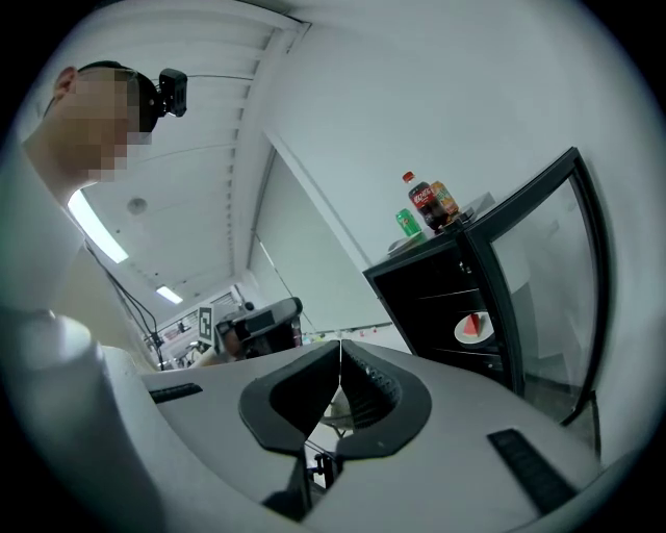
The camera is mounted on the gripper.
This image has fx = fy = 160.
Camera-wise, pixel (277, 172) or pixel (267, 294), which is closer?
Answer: Pixel (277, 172).
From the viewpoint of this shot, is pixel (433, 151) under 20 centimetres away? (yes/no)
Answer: No.
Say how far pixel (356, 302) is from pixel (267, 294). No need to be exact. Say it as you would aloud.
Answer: Two hundred forty-nine centimetres.
